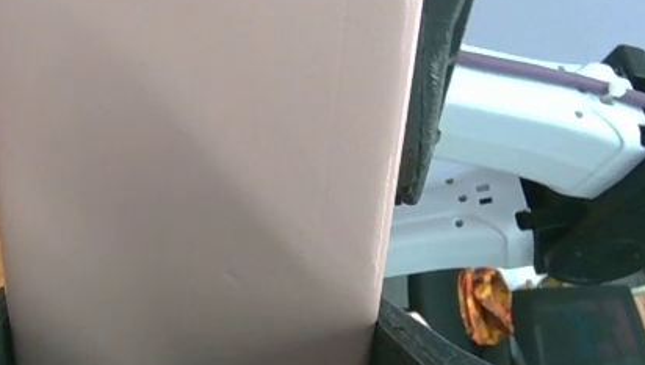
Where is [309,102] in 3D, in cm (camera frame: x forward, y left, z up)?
(10.6, 0.3, 1.2)

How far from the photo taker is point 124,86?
0.331 ft

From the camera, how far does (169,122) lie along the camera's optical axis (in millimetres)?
104

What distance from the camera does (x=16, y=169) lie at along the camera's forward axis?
103mm

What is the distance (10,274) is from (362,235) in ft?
0.20

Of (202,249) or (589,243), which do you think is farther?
(589,243)

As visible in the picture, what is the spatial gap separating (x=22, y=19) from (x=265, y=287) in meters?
0.06

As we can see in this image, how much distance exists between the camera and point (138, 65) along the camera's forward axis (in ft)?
0.33

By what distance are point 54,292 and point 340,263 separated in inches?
1.96

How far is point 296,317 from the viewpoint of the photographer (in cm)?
11.8

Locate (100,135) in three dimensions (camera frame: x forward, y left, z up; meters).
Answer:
(0.103, 0.035, 0.007)

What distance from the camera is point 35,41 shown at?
0.10m

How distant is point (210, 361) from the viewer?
119mm

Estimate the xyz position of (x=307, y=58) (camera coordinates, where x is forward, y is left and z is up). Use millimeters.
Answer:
(104, 3, 19)

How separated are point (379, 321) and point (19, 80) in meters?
0.07

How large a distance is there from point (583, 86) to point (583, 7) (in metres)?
0.39

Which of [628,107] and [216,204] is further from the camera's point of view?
[628,107]

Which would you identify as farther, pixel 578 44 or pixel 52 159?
pixel 578 44

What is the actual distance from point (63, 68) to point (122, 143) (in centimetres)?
1.5

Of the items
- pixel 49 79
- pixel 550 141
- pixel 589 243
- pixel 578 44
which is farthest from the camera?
pixel 578 44

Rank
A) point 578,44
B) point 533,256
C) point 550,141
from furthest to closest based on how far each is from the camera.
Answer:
point 578,44 → point 533,256 → point 550,141

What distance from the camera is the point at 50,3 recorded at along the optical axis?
0.311ft

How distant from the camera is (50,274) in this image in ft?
0.36
